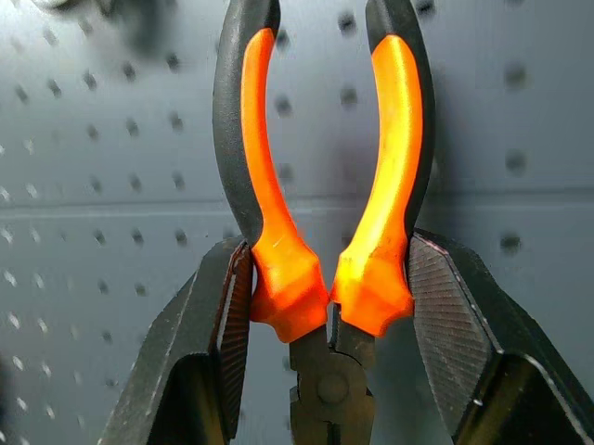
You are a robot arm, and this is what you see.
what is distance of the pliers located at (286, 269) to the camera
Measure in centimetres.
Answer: Estimated at 8.3 cm.
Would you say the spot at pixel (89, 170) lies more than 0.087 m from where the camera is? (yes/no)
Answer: Yes.
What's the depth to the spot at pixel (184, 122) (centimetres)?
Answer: 17.3 cm.
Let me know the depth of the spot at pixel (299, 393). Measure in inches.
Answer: 3.5 in, roughly.
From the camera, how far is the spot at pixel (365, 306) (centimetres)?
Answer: It's roughly 8.4 cm from the lens.
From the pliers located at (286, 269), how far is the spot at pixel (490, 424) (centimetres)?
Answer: I'd say 4.7 cm.
